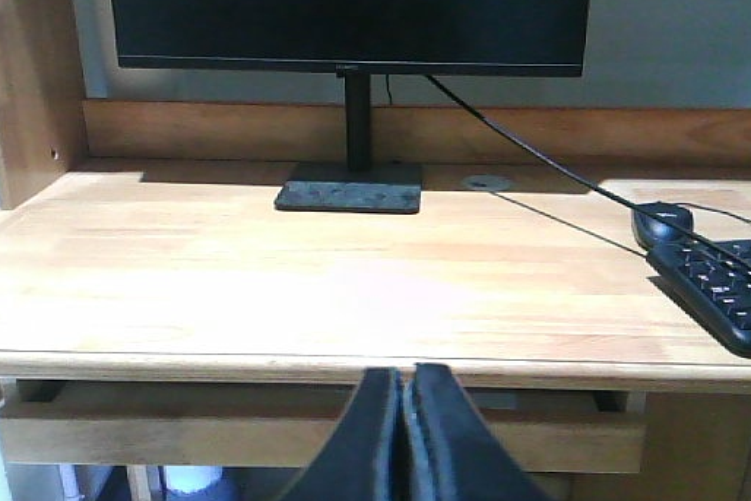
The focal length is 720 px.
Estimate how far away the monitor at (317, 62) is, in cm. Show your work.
Real size ~ 53.2 cm
Edge pixels: (119, 62), (582, 62)
Size in the image = 582 - 119 = 463 px
Distance from the camera = focal length * real size / size in the image = 720 * 53.2 / 463 = 82.7 cm
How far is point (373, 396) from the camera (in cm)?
10.5
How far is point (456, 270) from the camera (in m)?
0.711
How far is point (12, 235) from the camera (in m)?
0.769
